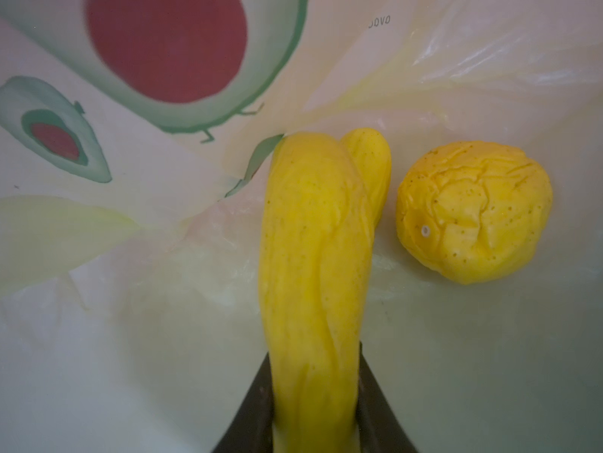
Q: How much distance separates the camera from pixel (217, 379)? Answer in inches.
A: 7 in
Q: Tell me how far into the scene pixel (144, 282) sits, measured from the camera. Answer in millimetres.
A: 199 mm
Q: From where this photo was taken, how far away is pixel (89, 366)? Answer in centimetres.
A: 19 cm
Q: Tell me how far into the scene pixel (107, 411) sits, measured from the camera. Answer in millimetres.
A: 176 mm
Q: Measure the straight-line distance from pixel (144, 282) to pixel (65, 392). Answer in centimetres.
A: 8 cm
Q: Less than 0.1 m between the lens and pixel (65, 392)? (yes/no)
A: no
